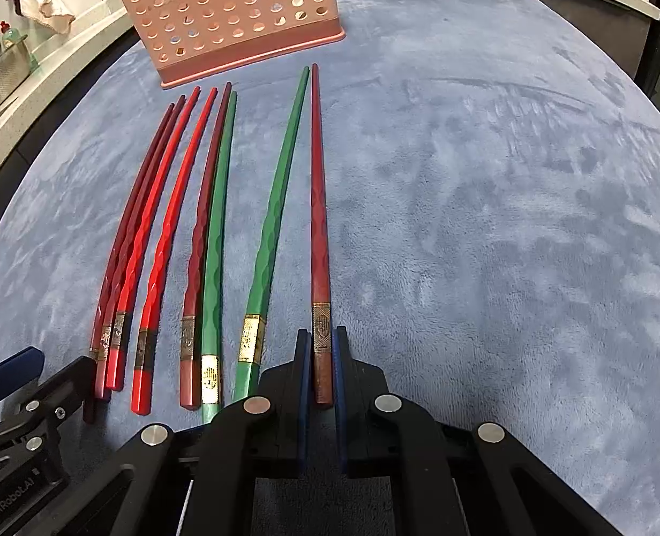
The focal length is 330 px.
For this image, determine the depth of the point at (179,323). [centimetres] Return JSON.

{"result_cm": 14}

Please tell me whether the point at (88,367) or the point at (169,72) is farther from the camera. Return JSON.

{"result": "point at (169,72)"}

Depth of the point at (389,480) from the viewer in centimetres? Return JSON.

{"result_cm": 10}

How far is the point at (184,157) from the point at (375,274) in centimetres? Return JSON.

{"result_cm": 15}

